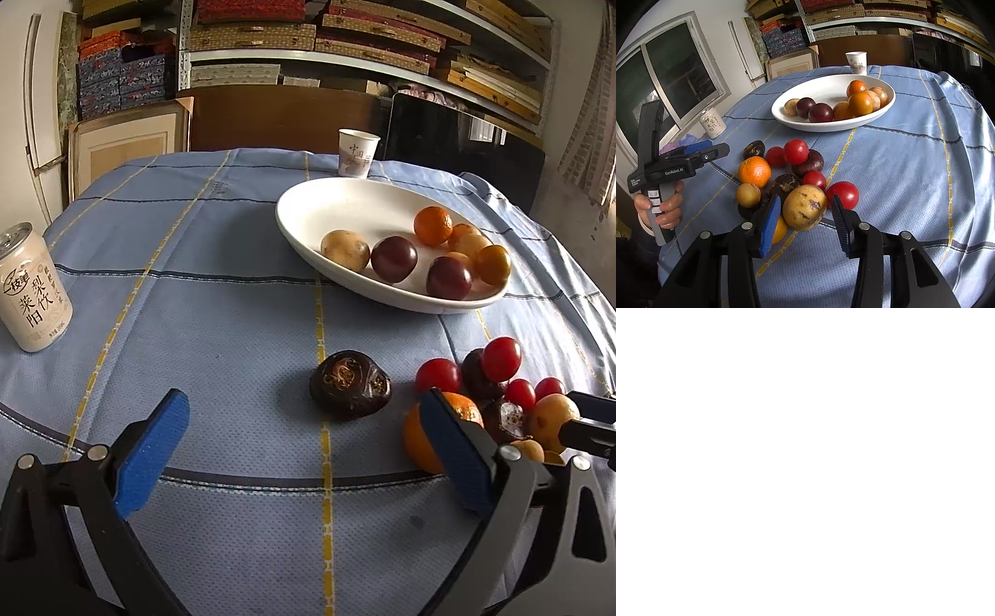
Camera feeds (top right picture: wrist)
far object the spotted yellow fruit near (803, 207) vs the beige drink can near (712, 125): the beige drink can
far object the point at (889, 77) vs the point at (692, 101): the point at (692, 101)
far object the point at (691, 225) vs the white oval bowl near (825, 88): the white oval bowl near (825, 88)
